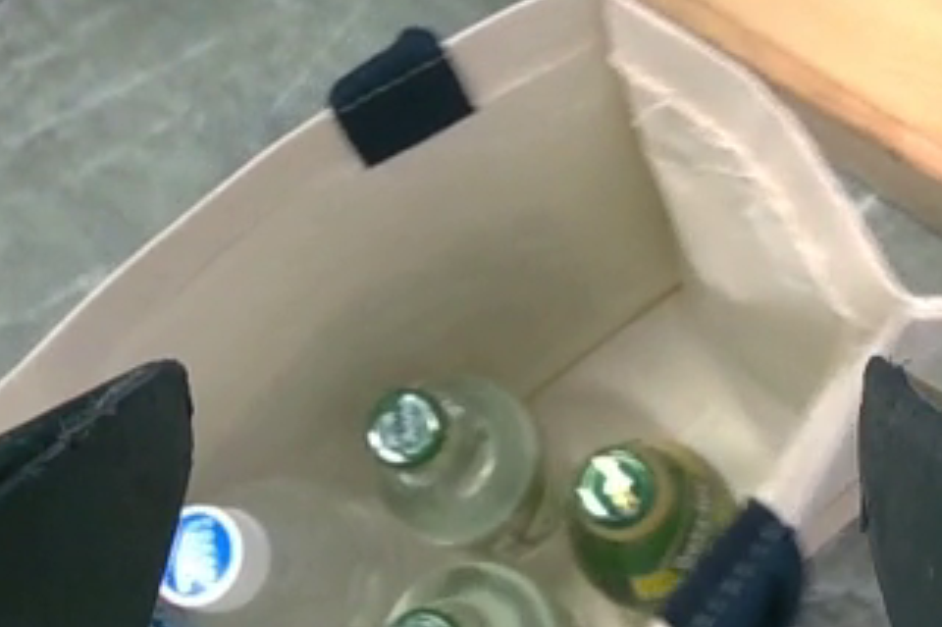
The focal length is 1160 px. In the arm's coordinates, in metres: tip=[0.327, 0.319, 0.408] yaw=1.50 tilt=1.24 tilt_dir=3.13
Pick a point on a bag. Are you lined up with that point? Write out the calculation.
Bag: pixel (507, 222)
Where the gripper would land if it went straight down: (691, 571)
Gap right in the picture ≈ -0.059 m
Gap up in the picture ≈ 0.120 m
Picture right, in the arm's axes = (cos(yaw), sin(yaw)) = (cos(1.50), sin(1.50)) = (0.071, 0.997)
Picture up, in the arm's axes = (-sin(yaw), cos(yaw)) = (-0.997, 0.071)
Move = gap right * picture right + gap up * picture up = -0.059 * (0.071, 0.997) + 0.120 * (-0.997, 0.071) = (-0.124, -0.050) m
Target = tip + move = (0.327, 0.319) + (-0.124, -0.050) = (0.203, 0.269) m
Distance to move = sqrt((-0.124)^2 + (-0.050)^2) = 0.134 m
Lined up (within 0.02 m)? 0.134 >= 0.02, so no
